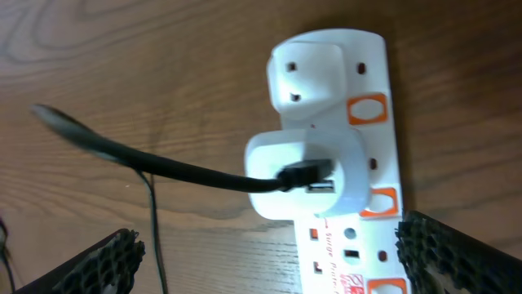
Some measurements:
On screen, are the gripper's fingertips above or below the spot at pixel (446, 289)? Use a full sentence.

In the frame, the gripper's fingertips are above the spot at pixel (446, 289).

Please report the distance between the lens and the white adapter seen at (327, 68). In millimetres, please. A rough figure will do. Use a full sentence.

Seen from the camera, the white adapter seen at (327, 68) lies at a depth of 157 mm.

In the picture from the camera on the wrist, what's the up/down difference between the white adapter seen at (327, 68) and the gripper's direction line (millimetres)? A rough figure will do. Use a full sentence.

In the gripper frame, the vertical correction needed to align with the white adapter seen at (327, 68) is 48 mm up.

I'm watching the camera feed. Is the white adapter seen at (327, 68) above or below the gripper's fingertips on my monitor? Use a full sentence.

The white adapter seen at (327, 68) appears above the gripper's fingertips in the shot.

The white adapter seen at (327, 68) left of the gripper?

No.

